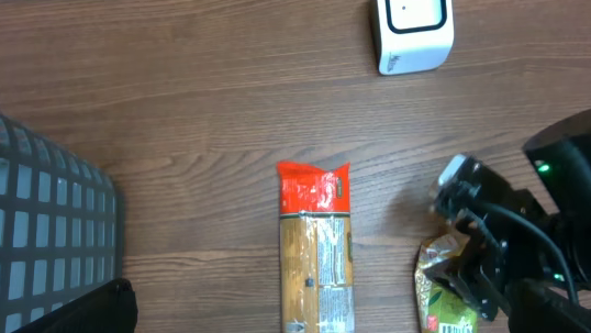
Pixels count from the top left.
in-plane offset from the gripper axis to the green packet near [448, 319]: Right 147 mm, down 247 mm
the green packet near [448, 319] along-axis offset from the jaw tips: 213 mm
